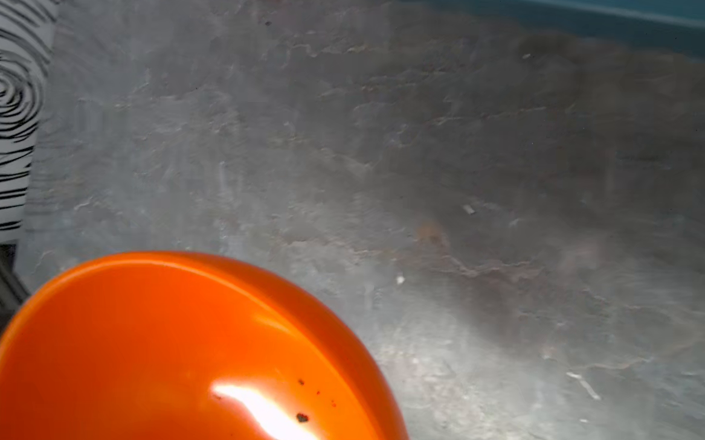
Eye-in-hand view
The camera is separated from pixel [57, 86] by 47.6 centimeters.
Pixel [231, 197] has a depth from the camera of 30.8 centimeters.
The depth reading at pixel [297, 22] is 27.2 centimeters.
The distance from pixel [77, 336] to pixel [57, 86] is 45.3 centimeters.
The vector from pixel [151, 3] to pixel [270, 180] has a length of 20.2 centimeters.
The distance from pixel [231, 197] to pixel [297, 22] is 12.0 centimeters.
